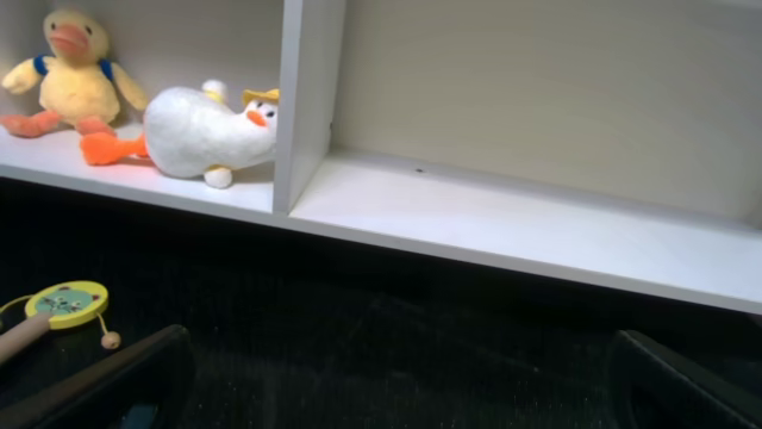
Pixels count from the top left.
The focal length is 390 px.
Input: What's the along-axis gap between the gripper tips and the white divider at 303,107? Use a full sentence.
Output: Along the tool axis, the white divider at 303,107 sits beyond the tool tip by 0.225 metres.
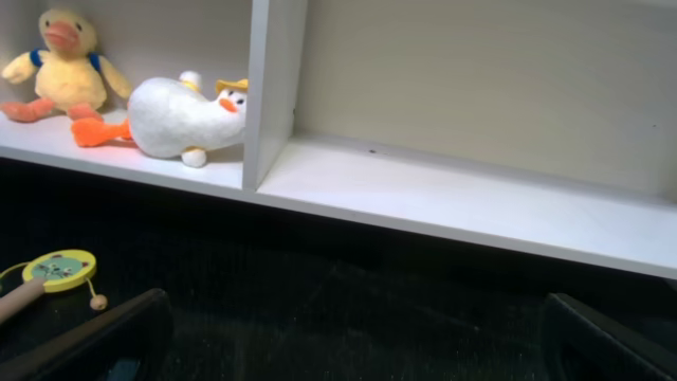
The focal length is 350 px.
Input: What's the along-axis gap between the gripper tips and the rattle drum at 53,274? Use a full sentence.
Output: Along the tool axis, the rattle drum at 53,274 sits beyond the tool tip by 0.143 metres.
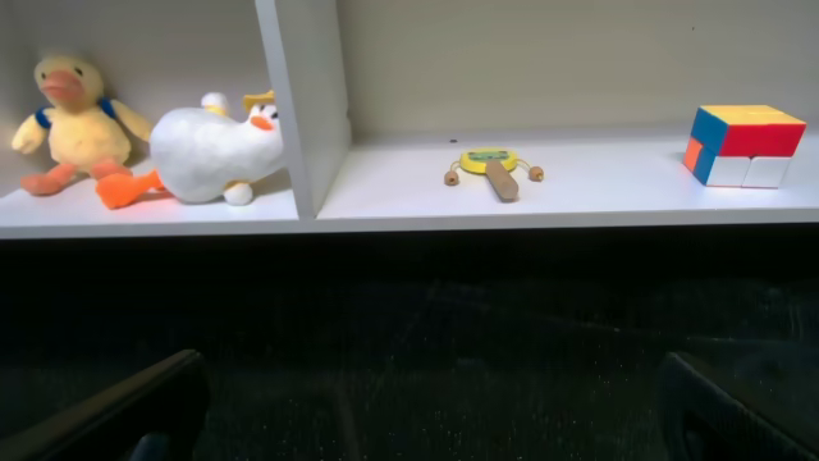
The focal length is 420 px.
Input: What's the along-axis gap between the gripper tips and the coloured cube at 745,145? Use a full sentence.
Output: Along the tool axis, the coloured cube at 745,145 sits beyond the tool tip by 0.235 metres.
